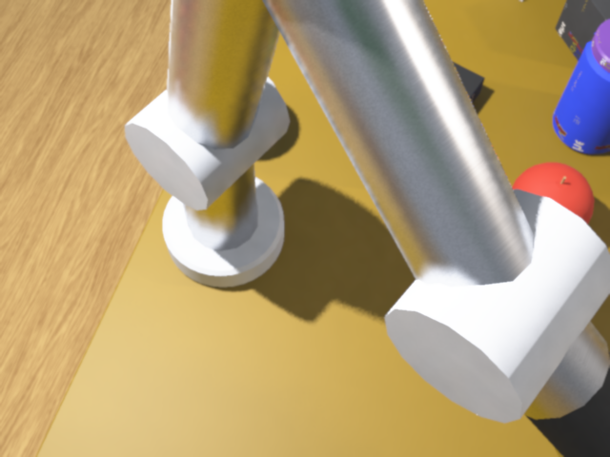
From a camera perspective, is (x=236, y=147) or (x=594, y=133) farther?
(x=594, y=133)

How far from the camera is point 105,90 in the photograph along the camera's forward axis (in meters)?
1.799

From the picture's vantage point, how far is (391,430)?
73.6 cm

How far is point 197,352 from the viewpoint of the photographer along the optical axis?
770mm

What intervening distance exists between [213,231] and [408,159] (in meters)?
0.380

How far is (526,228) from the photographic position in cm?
43.5

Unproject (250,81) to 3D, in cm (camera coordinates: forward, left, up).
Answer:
(53.1, 3.7, 9.9)

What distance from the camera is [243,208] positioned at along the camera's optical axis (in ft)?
2.403

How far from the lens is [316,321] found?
787 mm

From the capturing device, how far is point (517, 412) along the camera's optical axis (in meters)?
0.434

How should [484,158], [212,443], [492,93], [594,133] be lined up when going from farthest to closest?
[492,93] → [594,133] → [212,443] → [484,158]

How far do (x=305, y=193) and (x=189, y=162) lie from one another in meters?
0.267

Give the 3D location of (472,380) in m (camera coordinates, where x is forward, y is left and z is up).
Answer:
(0.444, -0.094, -0.086)

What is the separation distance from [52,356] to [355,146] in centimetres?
123.2

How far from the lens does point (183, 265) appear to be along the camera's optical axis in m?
0.784

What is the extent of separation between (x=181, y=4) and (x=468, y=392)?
0.285 metres

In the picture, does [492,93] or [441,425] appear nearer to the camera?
[441,425]

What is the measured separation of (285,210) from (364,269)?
10.8 cm

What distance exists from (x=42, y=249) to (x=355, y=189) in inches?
37.53

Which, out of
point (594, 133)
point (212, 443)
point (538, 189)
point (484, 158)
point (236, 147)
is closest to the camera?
point (484, 158)

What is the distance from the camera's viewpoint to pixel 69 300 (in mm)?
1553

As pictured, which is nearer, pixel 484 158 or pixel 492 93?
pixel 484 158

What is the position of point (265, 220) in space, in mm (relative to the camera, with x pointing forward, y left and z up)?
(801, 40, 8)
